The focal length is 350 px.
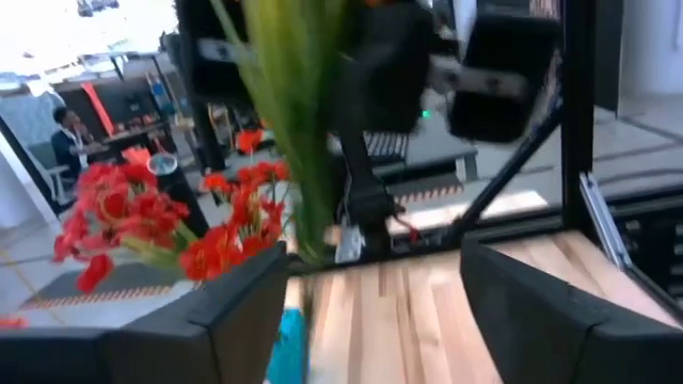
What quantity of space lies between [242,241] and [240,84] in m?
0.15

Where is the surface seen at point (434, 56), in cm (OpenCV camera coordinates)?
(4.3, -6.7, 16.5)

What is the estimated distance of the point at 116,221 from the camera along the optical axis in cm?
28.3

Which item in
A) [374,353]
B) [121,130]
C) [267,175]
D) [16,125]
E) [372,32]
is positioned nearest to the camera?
[372,32]

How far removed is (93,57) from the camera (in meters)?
4.40

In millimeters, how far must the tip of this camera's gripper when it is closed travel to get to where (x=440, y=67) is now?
107

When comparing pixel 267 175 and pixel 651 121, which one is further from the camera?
pixel 651 121

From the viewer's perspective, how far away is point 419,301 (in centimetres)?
55.1

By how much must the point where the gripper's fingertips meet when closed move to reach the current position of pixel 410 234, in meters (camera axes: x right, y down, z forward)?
(0.122, 0.059, 0.585)

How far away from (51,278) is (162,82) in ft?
7.56

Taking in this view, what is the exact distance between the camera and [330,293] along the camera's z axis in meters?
0.62

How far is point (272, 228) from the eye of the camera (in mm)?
336

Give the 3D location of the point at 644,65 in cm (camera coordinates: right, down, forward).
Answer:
(286.4, -123.9, 326.9)

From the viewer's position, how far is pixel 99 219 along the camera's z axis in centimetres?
27.3

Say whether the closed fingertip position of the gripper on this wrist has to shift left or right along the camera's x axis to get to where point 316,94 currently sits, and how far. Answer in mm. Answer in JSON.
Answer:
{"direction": "left", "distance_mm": 20}

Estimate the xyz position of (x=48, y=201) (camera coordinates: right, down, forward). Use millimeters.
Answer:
(-4128, 84, 4761)

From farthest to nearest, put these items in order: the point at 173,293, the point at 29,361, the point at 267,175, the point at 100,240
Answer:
1. the point at 173,293
2. the point at 267,175
3. the point at 100,240
4. the point at 29,361

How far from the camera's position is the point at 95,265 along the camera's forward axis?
280 mm

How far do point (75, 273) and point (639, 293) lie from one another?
3958mm

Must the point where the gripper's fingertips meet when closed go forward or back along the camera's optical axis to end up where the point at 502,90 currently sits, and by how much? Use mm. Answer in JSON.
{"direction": "forward", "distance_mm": 57}

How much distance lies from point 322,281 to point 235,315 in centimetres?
61.4

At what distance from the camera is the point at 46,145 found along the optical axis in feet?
14.60

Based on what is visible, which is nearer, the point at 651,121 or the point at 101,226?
the point at 101,226

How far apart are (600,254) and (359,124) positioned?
58.7 cm

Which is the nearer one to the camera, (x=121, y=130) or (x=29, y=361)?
(x=29, y=361)

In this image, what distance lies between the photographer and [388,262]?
2.185 ft

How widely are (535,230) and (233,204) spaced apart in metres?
0.54
